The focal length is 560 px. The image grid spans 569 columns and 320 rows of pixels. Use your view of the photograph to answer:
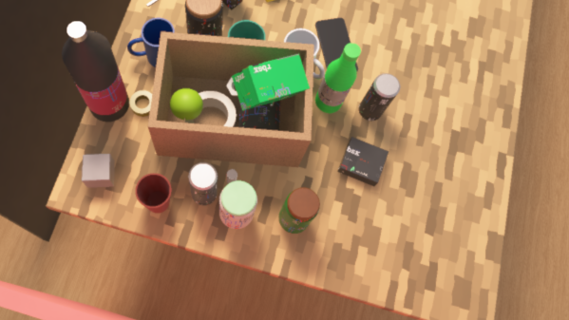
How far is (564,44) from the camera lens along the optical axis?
2287 millimetres

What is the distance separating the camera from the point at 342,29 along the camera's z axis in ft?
4.272

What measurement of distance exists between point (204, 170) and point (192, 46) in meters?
0.254

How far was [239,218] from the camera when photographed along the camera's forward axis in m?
1.041

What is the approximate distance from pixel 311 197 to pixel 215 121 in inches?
11.87

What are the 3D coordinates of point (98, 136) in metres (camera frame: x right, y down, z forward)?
(-0.397, -0.050, 1.166)

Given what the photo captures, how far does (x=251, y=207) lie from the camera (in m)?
1.029

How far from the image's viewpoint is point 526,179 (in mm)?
2093

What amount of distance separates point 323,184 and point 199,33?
416 millimetres

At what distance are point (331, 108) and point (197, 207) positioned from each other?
1.165ft

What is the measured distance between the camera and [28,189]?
60.35 inches

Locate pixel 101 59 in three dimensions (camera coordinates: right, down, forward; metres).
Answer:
(-0.322, -0.177, 0.956)

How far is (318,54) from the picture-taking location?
1.285 m

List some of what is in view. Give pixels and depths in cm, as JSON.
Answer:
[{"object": "can", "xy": [379, 97], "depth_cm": 113.4}, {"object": "bottle", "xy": [338, 80], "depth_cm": 110.1}, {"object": "jar", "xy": [237, 204], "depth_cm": 102.8}]

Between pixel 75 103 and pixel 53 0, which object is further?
pixel 75 103

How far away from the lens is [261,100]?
101.3 centimetres
